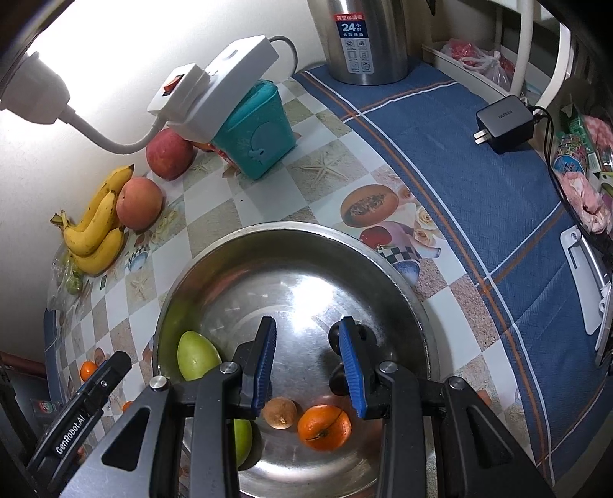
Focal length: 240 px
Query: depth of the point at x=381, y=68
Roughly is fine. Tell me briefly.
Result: Somewhere near 9 inches.
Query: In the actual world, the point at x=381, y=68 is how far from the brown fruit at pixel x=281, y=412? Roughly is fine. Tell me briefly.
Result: Just about 16 inches.
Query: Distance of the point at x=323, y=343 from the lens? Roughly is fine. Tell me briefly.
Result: It's about 7 inches away.
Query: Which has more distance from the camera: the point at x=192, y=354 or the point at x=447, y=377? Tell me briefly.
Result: The farther one is the point at x=192, y=354.
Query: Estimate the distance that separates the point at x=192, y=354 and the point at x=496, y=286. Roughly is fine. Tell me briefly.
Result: I get 10 inches.
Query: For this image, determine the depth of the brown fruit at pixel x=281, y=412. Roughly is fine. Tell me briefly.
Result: It's about 6 inches away.
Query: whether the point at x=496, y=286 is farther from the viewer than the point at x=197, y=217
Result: no
